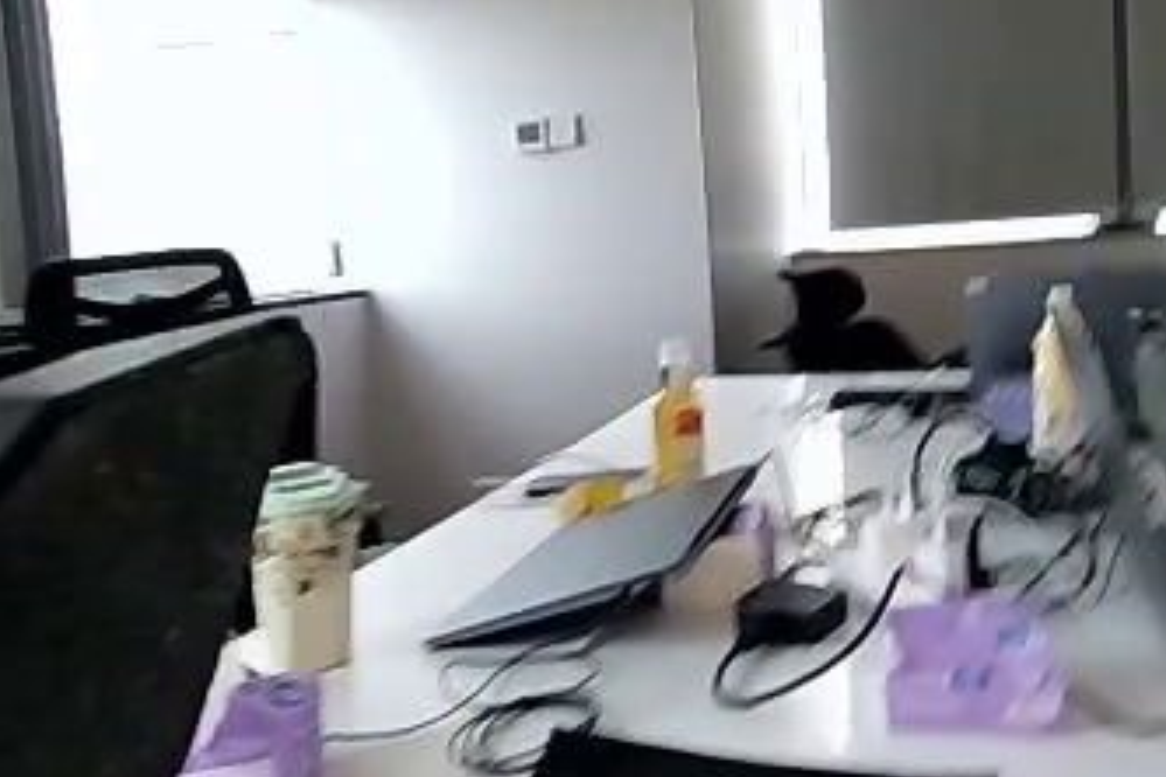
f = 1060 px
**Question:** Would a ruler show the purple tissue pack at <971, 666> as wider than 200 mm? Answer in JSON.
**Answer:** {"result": false}

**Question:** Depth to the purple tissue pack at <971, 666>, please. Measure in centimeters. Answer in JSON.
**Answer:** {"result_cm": 70.2}

